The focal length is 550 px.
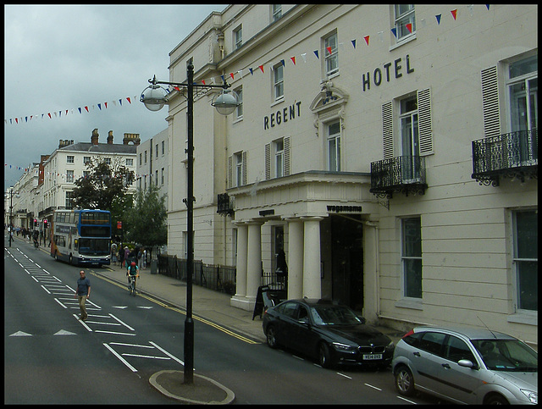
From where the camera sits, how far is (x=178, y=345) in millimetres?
15367

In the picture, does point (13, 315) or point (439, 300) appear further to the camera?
point (13, 315)

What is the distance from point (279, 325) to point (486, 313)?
5486 mm

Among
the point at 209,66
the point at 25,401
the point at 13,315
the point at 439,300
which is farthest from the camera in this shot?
the point at 209,66

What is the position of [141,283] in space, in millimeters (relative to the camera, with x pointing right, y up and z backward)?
(-7781, -4745, -32969)

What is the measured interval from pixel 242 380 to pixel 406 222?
8.58 metres

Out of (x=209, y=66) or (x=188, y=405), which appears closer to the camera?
(x=188, y=405)

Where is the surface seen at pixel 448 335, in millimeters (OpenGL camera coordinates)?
(3255, -2408, -10039)

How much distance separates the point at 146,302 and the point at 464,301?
49.8 feet

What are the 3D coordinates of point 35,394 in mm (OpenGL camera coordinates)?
(-4280, -3442, -9930)

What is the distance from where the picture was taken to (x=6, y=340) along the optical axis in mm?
15430

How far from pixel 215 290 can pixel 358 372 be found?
17.8 metres

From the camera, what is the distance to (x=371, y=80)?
18859mm

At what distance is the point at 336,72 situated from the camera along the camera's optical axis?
20.8 metres

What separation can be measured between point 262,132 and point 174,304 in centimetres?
905

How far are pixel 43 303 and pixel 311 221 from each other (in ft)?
41.4

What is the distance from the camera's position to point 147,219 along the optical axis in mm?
40469

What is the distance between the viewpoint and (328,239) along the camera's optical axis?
74.7 feet

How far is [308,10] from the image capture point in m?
22.2

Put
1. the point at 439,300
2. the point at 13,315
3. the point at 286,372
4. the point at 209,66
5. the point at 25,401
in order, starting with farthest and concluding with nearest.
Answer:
1. the point at 209,66
2. the point at 13,315
3. the point at 439,300
4. the point at 286,372
5. the point at 25,401

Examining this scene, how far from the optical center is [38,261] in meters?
46.9

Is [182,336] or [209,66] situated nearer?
[182,336]

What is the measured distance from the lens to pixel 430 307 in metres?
16.1
